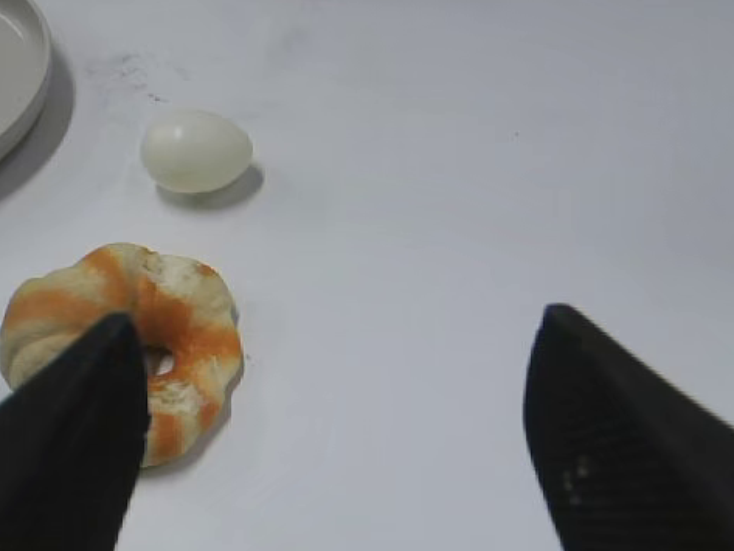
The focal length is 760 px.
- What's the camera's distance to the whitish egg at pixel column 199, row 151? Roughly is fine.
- approximately 15 in
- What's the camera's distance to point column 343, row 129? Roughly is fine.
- approximately 18 in
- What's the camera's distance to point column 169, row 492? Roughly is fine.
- approximately 13 in
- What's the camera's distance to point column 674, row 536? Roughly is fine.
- approximately 3 in
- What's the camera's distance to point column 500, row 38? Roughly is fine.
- approximately 20 in
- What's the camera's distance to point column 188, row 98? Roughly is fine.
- approximately 18 in
